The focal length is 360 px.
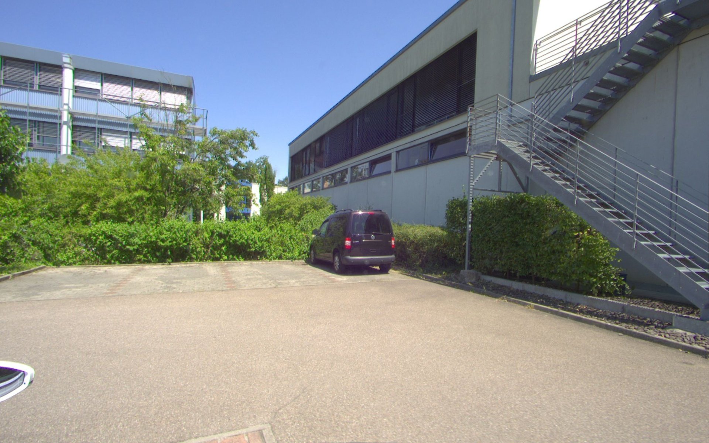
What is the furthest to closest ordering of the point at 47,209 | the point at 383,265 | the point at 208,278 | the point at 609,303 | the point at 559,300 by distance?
the point at 47,209, the point at 383,265, the point at 208,278, the point at 559,300, the point at 609,303

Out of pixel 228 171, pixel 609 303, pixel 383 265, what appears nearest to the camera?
pixel 609 303

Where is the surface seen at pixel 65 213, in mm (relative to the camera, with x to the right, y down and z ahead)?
(-9654, -457, 12082)

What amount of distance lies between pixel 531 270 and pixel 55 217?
15.2 m

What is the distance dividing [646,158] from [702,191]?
1.19 meters

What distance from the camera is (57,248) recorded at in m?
11.0

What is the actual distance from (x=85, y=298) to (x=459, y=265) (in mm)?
9081

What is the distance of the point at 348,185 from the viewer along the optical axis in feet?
76.2

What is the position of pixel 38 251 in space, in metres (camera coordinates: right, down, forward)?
(-9.62, 0.69, 11.03)

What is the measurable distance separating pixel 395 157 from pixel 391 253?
26.0 ft

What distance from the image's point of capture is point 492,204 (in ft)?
27.8

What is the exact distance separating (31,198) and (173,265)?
16.2ft

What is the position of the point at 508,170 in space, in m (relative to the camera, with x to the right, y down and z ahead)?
(4.68, -1.70, 11.05)

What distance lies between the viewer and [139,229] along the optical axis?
1193cm

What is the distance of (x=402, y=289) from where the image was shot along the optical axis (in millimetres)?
8561

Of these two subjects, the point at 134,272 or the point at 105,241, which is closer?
the point at 134,272

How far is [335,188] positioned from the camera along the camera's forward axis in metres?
25.5

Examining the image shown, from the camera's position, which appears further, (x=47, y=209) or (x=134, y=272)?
(x=47, y=209)

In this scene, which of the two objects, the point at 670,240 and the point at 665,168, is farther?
the point at 665,168

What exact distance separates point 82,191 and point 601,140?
15.4 meters

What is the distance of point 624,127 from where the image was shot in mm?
8055

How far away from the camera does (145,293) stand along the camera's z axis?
7.44m

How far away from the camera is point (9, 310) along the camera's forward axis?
592 cm
